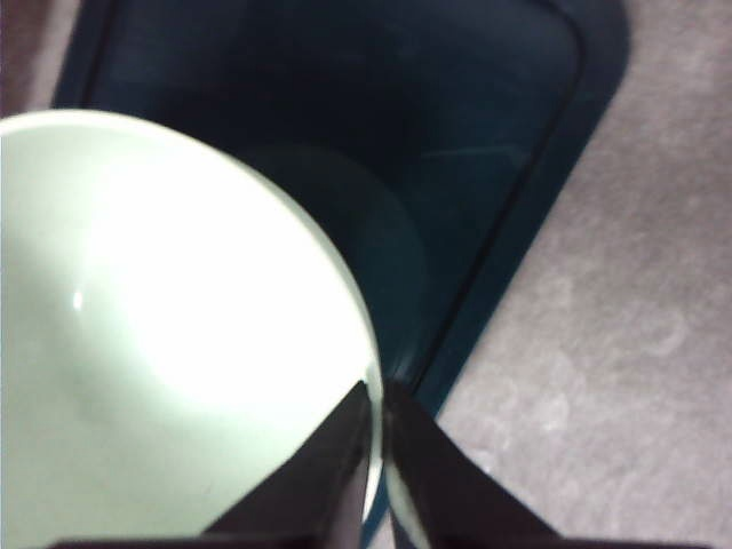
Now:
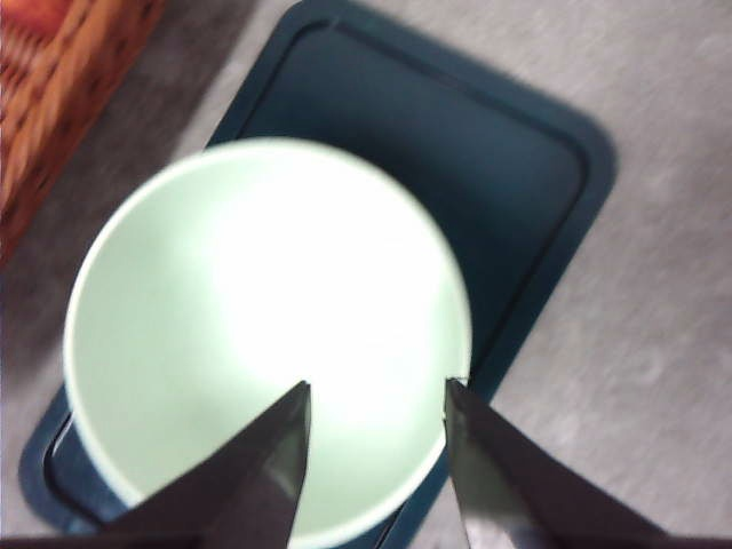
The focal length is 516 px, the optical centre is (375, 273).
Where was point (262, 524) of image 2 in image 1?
on the gripper
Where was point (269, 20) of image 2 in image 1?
out of view
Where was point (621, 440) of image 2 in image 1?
[625, 426]
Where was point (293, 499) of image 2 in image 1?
on the gripper
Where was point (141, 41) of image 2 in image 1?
out of view
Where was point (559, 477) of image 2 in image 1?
on the gripper
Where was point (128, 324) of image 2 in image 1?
out of view
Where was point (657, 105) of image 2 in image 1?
out of view
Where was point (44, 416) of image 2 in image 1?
out of view
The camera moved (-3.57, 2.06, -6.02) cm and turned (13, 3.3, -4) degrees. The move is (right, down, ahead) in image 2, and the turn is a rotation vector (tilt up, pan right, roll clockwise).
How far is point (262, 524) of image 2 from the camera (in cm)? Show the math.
In image 1: it moves with the camera, so can't triangulate
Depth by eye ≈ 8.6 cm
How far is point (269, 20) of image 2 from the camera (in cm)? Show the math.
In image 1: out of view, so can't triangulate
Depth by eye ≈ 23.6 cm
